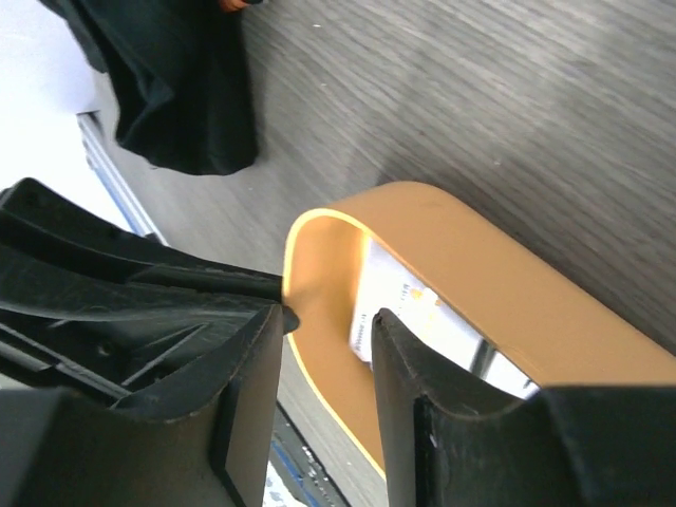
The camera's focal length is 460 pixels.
Which one is deeper in the image, the spot at pixel (649, 91) or the spot at pixel (431, 116)?
The spot at pixel (431, 116)

how far away is the spot at pixel (97, 303) from the camera in this shot
Roughly is fine.
7 in

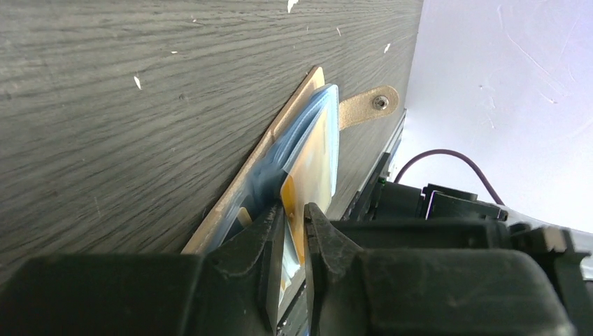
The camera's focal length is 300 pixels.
Which one is deeper in the image, the spot at pixel (70, 140) or the spot at pixel (232, 152)?
The spot at pixel (232, 152)

how far away is the spot at pixel (227, 192) from the camera in this shot
Roughly is fine.
4 in

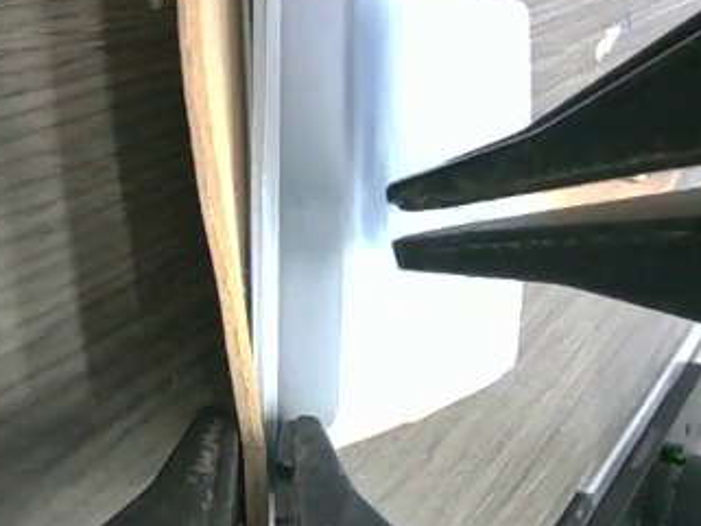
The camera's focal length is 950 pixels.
Which one is deeper in the image, the spot at pixel (440, 361) or the spot at pixel (562, 328)?
The spot at pixel (562, 328)

how far away is the spot at pixel (127, 345) from the camera in this shot
Roughly is fine.
6 in

